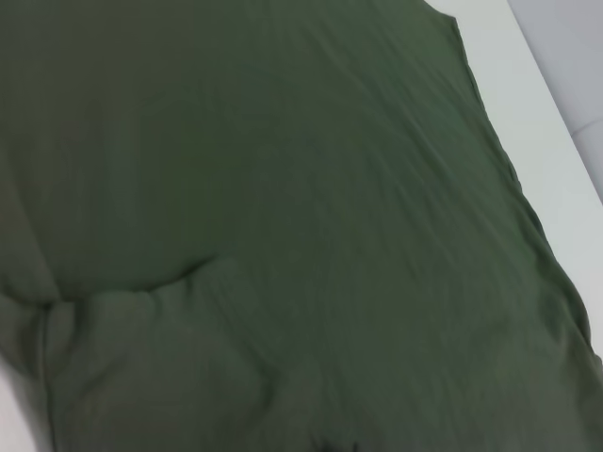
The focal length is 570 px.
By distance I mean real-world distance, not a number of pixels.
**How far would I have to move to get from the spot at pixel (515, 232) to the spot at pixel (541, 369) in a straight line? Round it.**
Somewhere around 0.14 m.

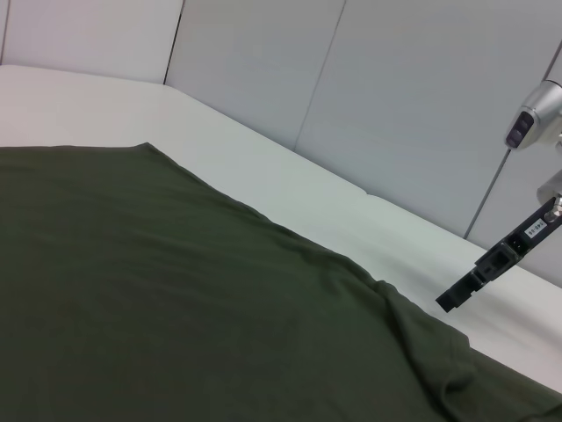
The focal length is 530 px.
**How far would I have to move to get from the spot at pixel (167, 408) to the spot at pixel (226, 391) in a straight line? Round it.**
Somewhere around 0.05 m.

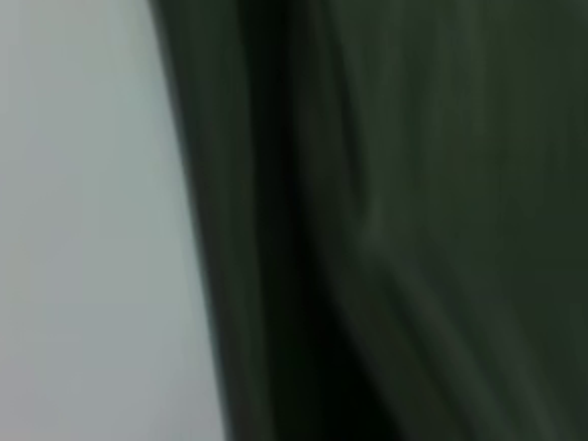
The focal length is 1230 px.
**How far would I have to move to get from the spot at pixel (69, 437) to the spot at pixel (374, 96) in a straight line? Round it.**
Somewhere around 0.10 m.

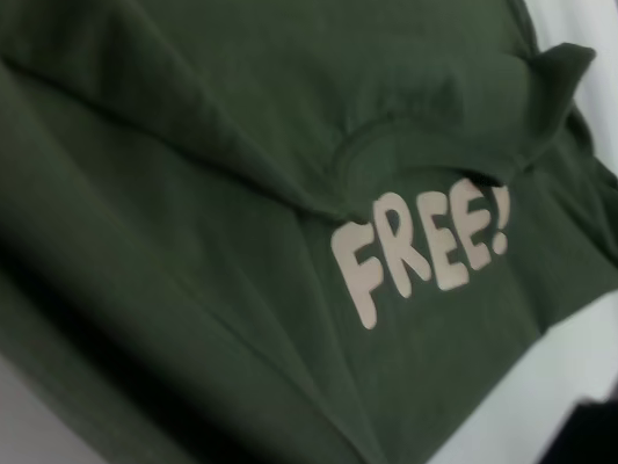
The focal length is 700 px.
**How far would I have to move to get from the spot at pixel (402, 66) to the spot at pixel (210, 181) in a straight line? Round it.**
Somewhere around 0.16 m.

